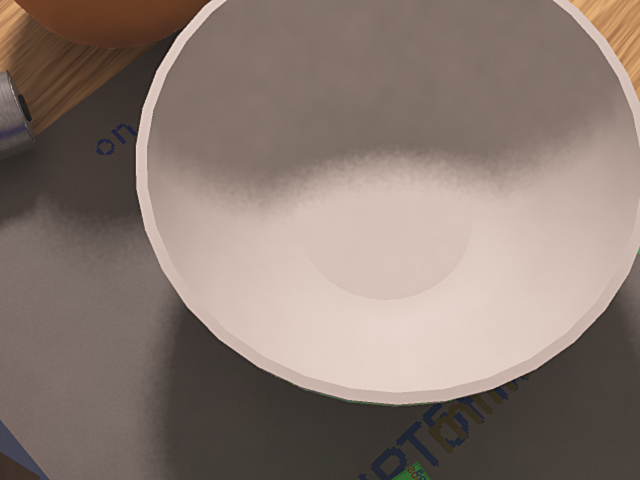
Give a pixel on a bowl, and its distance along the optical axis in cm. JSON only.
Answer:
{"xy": [392, 188], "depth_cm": 34.0}

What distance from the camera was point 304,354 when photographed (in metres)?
0.304

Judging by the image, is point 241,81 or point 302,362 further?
point 241,81

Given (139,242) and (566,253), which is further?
(139,242)

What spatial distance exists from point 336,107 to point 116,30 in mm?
73

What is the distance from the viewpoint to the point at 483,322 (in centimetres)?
31.6

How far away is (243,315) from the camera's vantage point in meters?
0.305

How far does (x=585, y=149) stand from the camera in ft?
1.044

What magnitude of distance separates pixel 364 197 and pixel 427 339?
0.051m

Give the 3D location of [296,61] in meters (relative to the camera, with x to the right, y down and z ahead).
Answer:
(-0.007, -0.056, 0.339)

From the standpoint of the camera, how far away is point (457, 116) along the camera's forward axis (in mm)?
345

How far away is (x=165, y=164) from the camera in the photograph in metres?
0.306

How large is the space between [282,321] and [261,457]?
4.0cm

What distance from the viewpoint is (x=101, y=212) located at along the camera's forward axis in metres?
0.342

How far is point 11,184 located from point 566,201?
0.573ft

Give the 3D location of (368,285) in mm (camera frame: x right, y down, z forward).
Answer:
(15, 14, 329)

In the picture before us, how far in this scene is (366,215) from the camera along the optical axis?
13.26 inches

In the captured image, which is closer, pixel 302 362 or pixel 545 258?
pixel 302 362
